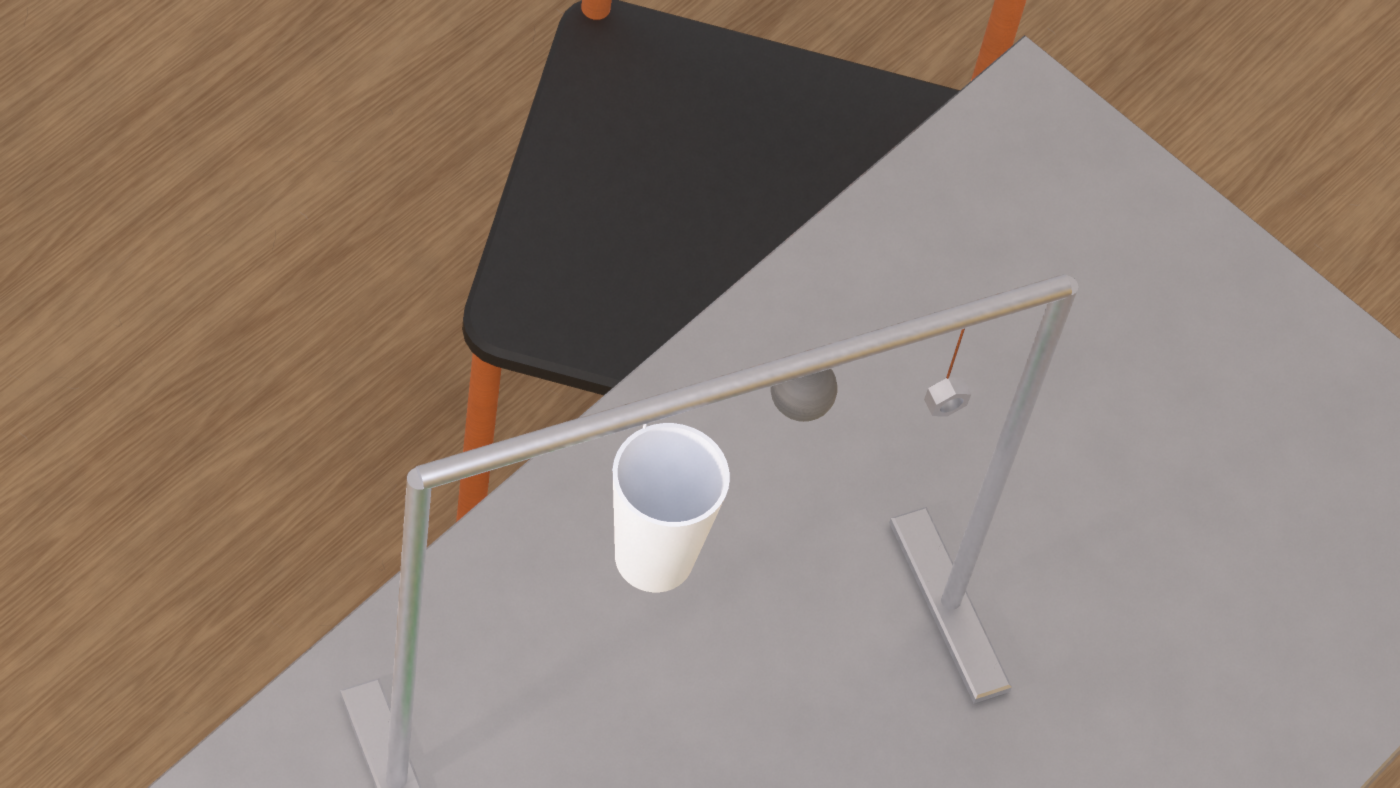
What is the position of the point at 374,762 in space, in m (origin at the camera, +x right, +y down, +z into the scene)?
(-0.234, 0.265, 2.603)

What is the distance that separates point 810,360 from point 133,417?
1.605 meters

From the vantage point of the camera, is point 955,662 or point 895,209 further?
point 895,209

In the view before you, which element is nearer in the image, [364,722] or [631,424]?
[631,424]

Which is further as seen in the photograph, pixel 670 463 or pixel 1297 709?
pixel 1297 709

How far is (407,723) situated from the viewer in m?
2.501

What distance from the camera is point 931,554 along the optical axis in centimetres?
273.4

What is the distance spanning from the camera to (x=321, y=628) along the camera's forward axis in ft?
11.934

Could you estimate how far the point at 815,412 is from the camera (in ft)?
7.525

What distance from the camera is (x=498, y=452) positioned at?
2.213 m

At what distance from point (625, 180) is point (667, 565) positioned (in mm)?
1142

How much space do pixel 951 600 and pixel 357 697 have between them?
0.447m

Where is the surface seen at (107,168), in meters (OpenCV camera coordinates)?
(-0.635, -0.242, 3.881)

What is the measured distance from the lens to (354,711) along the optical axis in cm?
262.1

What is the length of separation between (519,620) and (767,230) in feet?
2.595

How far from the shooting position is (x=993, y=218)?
9.532 feet

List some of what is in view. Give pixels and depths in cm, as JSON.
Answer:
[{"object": "ball", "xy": [806, 396], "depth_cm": 228.6}, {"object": "nut", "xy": [947, 396], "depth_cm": 237.0}]

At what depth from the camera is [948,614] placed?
2.710 meters
